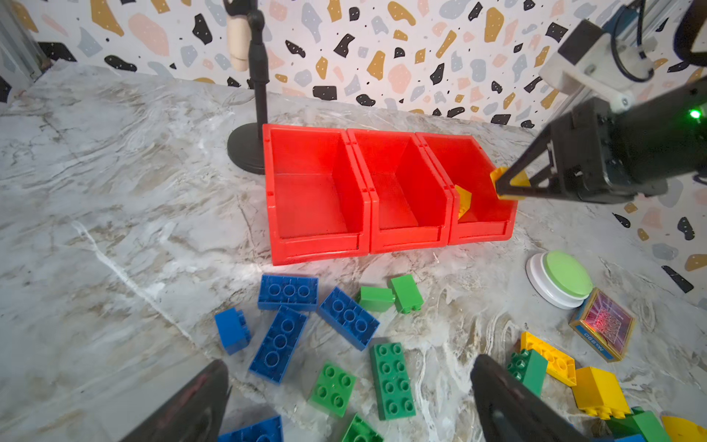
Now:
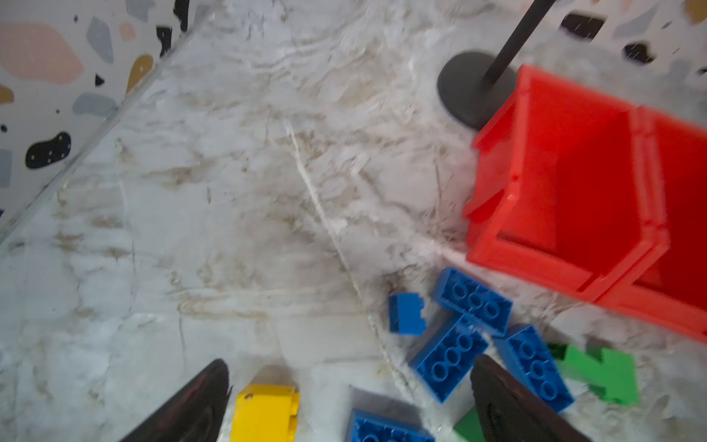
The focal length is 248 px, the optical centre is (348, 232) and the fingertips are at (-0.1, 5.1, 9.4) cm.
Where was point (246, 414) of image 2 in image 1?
out of view
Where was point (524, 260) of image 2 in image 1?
[310, 245]
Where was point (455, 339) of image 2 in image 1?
[279, 327]
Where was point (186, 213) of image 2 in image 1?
out of view
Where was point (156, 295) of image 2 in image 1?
out of view
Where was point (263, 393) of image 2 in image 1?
out of view
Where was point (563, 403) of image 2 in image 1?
[372, 328]
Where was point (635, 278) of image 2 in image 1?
[377, 225]
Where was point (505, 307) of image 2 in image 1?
[313, 284]
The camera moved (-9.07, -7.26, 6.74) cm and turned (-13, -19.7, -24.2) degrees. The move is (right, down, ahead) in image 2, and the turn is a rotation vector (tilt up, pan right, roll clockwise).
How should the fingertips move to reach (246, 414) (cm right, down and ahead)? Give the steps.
Match in image 1: out of view, so can't triangulate
Depth ≈ 17.6 cm
Right of the camera ≈ -7.3 cm
Down from the camera ≈ 12.1 cm
Offset = (right, down, depth) − fingertips = (-7.3, 12.1, 17.6) − (-0.1, 5.1, 9.4) = (-7.2, 7.0, 8.2) cm
Between the fingers? no
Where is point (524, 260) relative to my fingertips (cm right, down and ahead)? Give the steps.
Match in image 1: (310, 245)
Lens distortion: small
With the camera's turn undone = (310, 245) rotated by (13, 19.7, 24.2) degrees = (404, 190)
Disparity in x = 404 − 524 = -120 px
Pixels from centre = 404 − 348 = 56 px
Depth = (focal length × move right − pixels from centre × move ahead) / disparity = (248 × (-9.07) − 56 × 6.74) / (-120) = (-2249.36 − 377.44) / (-120) = -2626.8 / (-120) = 21.9 cm
Right of the camera ≈ 15.5 cm
Down from the camera ≈ 2.3 cm
Offset = (right, down, depth) − fingertips = (15.5, 2.3, 21.9) − (-0.1, 5.1, 9.4) = (15.6, -2.8, 12.5) cm
Between the fingers? no
